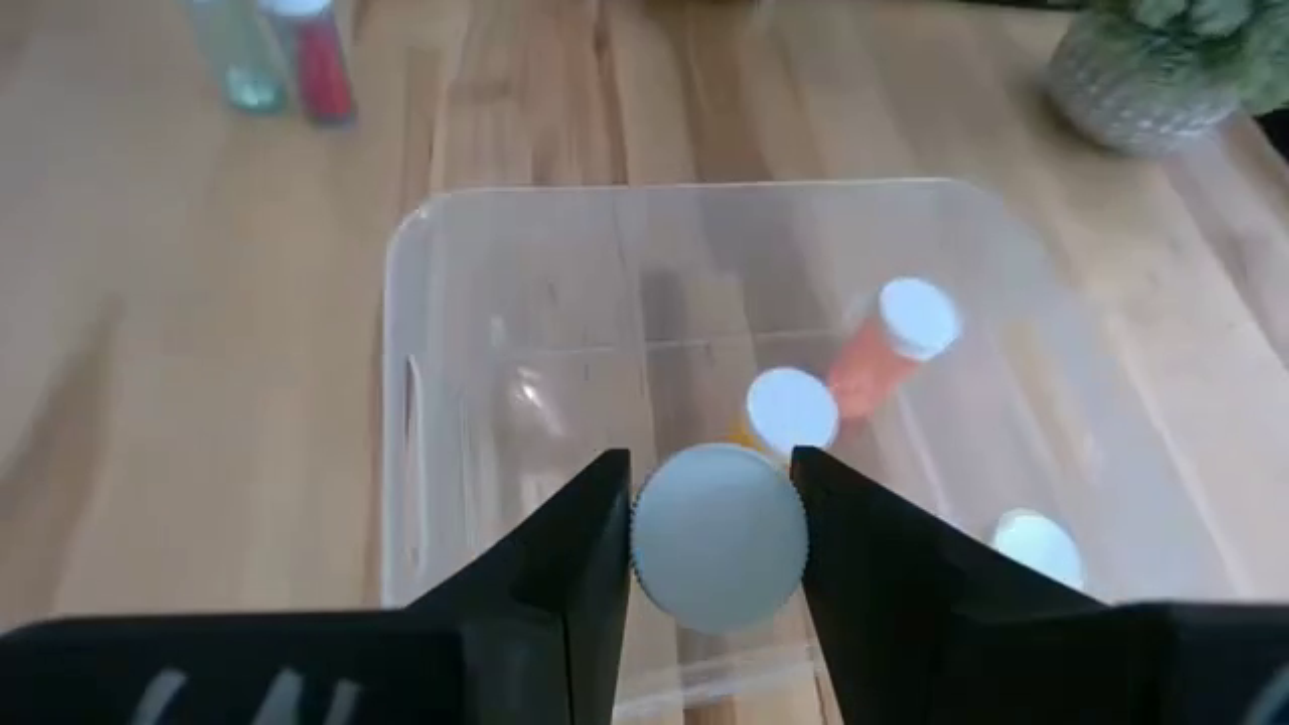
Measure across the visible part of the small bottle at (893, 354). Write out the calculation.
Actual size ≈ 2.2 cm
Opposite edges: (865, 320), (910, 374)
Size in pixels = √((910 − 865)² + (374 − 320)²) = 70 px
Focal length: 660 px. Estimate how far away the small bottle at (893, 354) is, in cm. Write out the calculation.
Distance from the camera = focal length × actual size / size in pixels = 660 × 2.2 / 70 = 20.7 cm
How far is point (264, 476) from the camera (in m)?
0.204
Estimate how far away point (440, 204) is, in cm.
16.4
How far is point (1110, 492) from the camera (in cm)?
24.5
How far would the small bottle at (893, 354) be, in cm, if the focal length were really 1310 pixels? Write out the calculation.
Distance from the camera = focal length × actual size / size in pixels = 1310 × 2.2 / 70 = 41.2 cm
